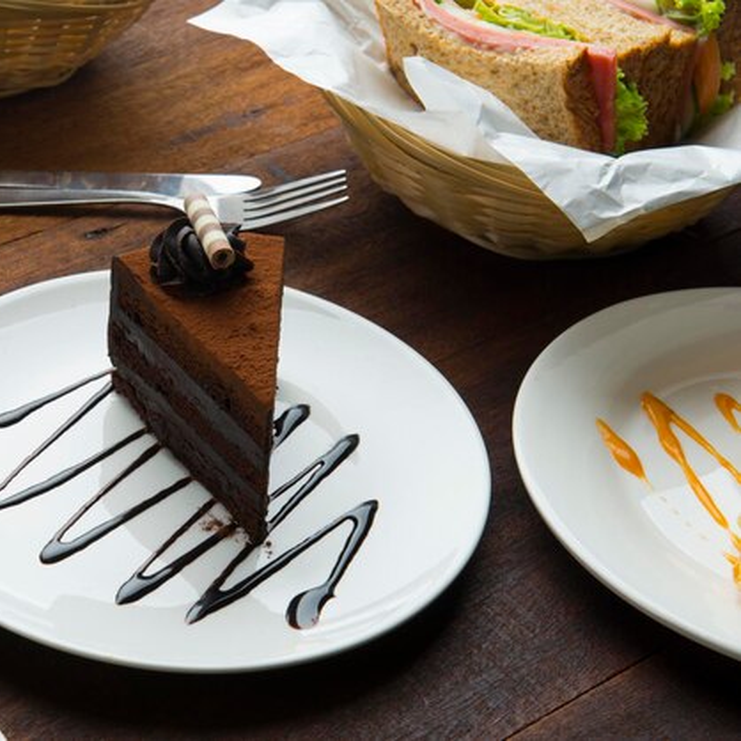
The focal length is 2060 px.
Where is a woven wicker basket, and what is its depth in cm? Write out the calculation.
Location: (491, 195)
Opposite edges: (325, 96), (697, 220)
Size in the image = √((697 - 325)² + (220 - 96)²) = 392 px
True size ≈ 15.8 cm
Distance from the camera = focal length × true size / size in the image = 2060 × 15.8 / 392 = 83.0 cm
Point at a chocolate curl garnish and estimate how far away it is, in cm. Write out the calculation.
Location: (210, 231)
Opposite edges: (190, 194), (227, 266)
Size in the image = √((227 - 190)² + (266 - 194)²) = 81 px
True size ≈ 2.9 cm
Distance from the camera = focal length × true size / size in the image = 2060 × 2.9 / 81 = 73.8 cm
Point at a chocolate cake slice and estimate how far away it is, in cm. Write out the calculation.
Location: (204, 364)
Opposite edges: (172, 226), (254, 541)
Size in the image = √((254 - 172)² + (541 - 226)²) = 325 px
True size ≈ 11.7 cm
Distance from the camera = focal length × true size / size in the image = 2060 × 11.7 / 325 = 74.2 cm
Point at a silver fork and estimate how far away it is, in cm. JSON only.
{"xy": [222, 206], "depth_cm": 85.9}
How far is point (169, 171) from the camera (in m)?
0.896
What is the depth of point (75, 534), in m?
0.710
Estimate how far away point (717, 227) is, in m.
0.899
